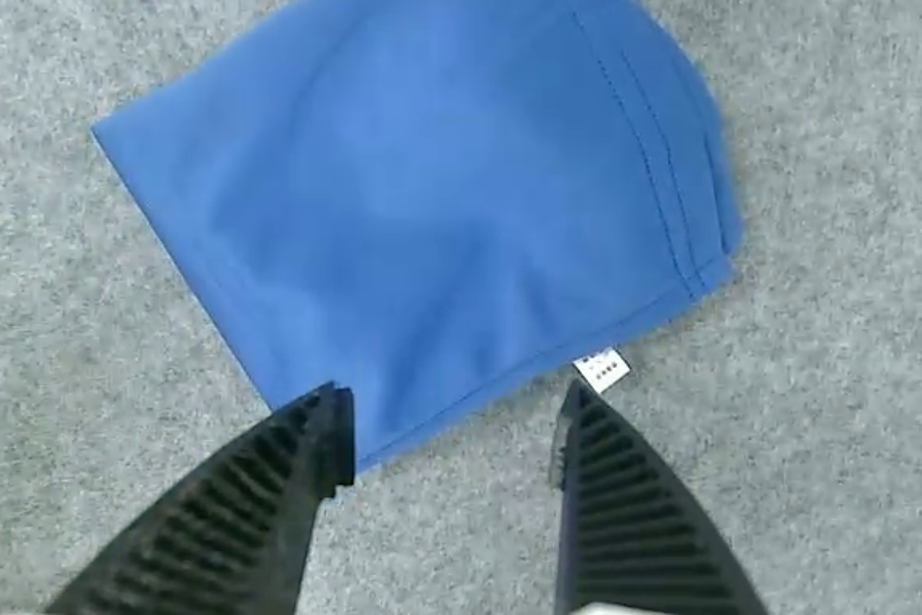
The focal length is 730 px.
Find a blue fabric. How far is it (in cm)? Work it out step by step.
Pixel: (445, 182)
Edge pixels: (217, 325), (672, 40)
Size in pixels = sqrt((672 - 217)^2 + (325 - 40)^2) = 537 px
Physical size: about 16.9 cm
Distance from the camera = focal length * physical size / size in pixels = 730 * 16.9 / 537 = 23.0 cm
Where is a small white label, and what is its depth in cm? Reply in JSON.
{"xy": [603, 370], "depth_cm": 24.4}
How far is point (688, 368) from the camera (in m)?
0.265
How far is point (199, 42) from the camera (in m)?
0.246
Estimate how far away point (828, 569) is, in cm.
27.8
